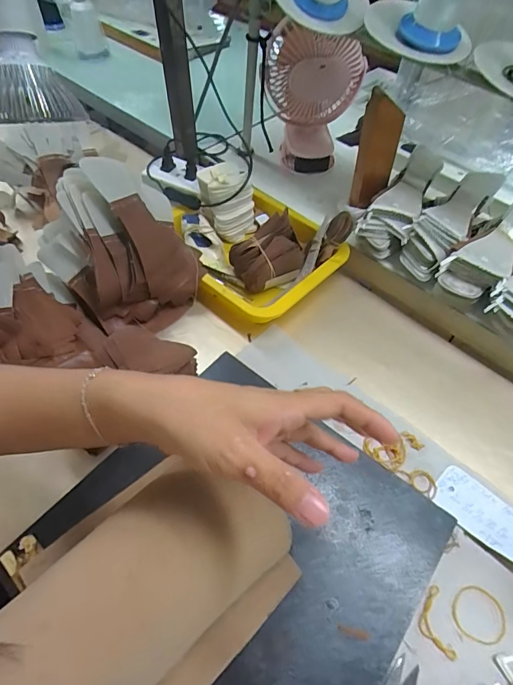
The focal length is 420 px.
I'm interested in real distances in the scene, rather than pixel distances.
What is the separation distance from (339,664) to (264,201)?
1.897 ft

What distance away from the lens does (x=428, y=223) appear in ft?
1.74

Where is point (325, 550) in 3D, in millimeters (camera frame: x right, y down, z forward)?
(62, 187, 374)

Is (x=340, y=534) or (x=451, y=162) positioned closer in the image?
(x=340, y=534)

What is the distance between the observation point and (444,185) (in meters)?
0.66

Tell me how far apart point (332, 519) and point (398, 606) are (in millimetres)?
84

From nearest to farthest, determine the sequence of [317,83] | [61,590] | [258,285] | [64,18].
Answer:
[61,590] < [258,285] < [317,83] < [64,18]

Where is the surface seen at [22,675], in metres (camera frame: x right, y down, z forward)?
(-0.125, 0.178, 0.222)

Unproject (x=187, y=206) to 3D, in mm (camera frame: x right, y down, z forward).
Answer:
(-106, -207, 633)

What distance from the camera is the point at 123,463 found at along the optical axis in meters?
0.41

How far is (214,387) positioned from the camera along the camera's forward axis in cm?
23.8

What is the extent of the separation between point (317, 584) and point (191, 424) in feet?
0.77

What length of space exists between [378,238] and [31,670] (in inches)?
21.20

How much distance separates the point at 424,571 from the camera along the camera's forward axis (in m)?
0.36

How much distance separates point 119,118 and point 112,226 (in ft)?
1.50

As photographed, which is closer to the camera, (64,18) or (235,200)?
(235,200)

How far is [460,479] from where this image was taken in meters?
0.43

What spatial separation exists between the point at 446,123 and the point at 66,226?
604 mm

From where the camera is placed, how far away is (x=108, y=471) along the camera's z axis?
1.335ft

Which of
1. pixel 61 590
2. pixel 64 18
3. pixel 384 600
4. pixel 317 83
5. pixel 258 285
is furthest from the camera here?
pixel 64 18

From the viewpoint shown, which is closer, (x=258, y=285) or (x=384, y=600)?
(x=384, y=600)

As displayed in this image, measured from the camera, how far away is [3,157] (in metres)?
0.65

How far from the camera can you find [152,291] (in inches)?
20.86
